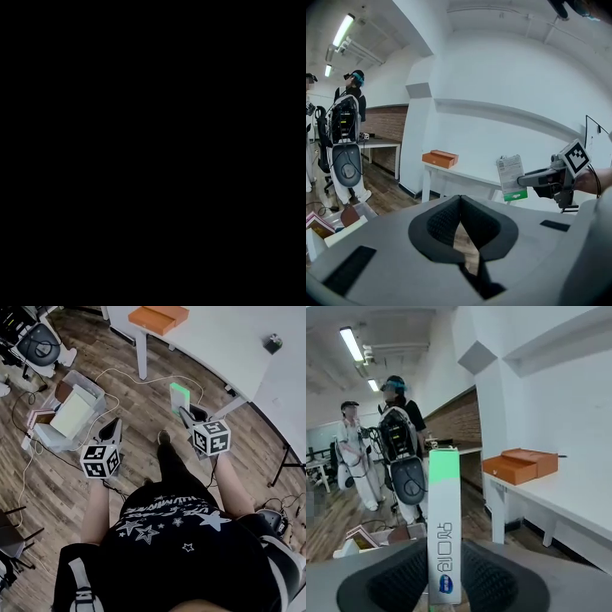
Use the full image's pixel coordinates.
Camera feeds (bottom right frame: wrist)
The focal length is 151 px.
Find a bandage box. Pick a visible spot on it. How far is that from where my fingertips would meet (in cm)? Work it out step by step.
Where the fingertips would meet: pixel (433, 532), depth: about 10.7 cm
Bandage box: pixel (444, 537), depth: about 9.9 cm
Forward = object depth - fingertip depth = 9.9 - 10.7 = -0.8 cm
Right of the fingertips: about 0.8 cm
Down from the fingertips: about 0.0 cm
Total distance = sqrt(forward^2 + right^2 + down^2) = sqrt((-0.8)^2 + 0.8^2 + 0.0^2) = 1.1 cm
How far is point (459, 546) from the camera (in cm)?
9.7
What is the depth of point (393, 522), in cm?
189.0
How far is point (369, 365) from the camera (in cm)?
341.8
